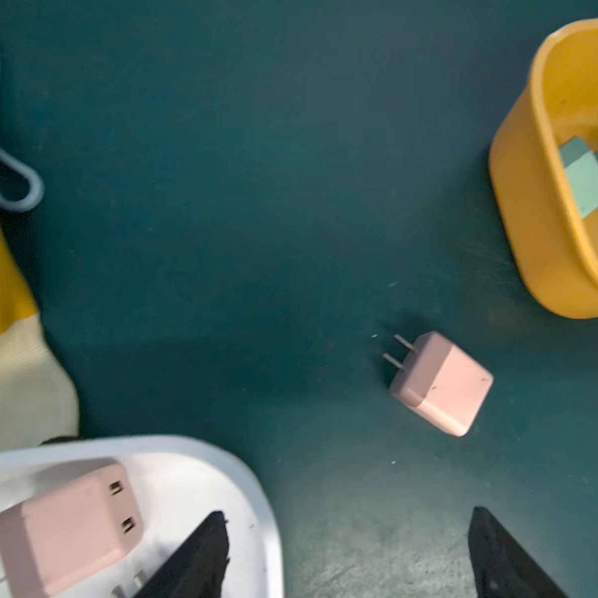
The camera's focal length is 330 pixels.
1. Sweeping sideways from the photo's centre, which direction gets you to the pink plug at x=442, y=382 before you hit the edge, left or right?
Right
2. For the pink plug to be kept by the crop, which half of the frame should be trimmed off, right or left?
Left
